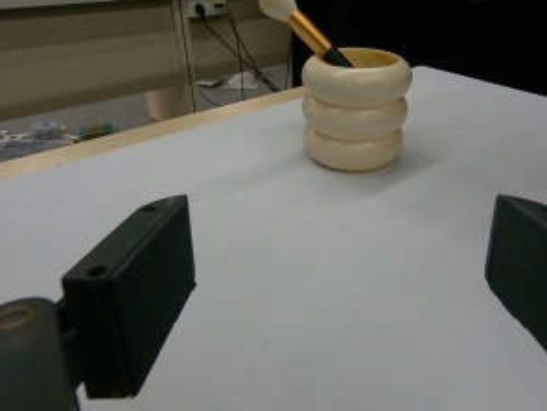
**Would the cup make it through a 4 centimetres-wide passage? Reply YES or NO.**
NO

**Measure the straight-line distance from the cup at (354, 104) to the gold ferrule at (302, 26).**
Around 9.1 centimetres, point to point.

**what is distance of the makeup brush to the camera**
Its depth is about 36.1 centimetres.

